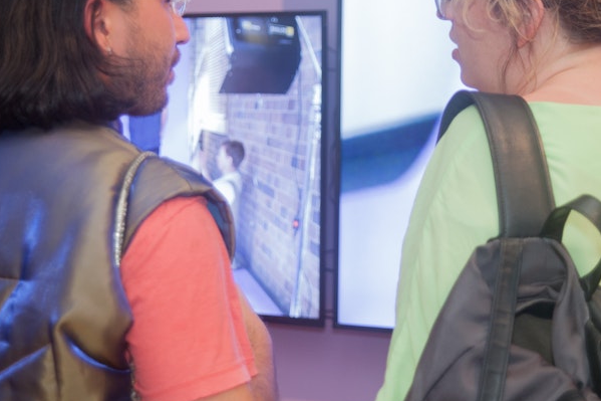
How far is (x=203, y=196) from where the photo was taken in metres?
1.04

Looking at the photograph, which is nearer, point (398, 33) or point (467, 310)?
point (467, 310)

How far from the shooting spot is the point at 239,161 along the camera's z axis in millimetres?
2156

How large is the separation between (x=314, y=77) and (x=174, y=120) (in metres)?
0.38

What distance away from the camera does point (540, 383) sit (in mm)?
808

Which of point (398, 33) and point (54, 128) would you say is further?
point (398, 33)

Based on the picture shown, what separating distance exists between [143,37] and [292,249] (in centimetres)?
102

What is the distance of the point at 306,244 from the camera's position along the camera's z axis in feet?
6.78

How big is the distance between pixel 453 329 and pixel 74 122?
52 centimetres

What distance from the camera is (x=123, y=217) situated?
0.99m

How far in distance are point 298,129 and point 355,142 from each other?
15 centimetres

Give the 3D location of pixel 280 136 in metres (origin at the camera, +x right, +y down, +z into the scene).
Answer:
(-0.05, -0.15, 2.10)

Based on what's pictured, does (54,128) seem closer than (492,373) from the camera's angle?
No

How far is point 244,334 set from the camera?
1.05 m

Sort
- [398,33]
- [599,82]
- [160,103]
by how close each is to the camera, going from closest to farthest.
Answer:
[599,82]
[160,103]
[398,33]

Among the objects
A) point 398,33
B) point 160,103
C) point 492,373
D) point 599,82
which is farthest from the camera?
point 398,33

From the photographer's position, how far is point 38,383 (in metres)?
1.00

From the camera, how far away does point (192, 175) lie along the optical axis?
1042 mm

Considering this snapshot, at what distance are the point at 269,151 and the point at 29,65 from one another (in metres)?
1.08

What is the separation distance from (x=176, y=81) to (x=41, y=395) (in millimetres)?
1287

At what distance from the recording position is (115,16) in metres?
1.11

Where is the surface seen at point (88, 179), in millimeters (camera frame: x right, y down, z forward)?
(-234, -24, 1000)

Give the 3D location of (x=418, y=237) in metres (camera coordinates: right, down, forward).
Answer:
(0.13, 0.04, 0.96)
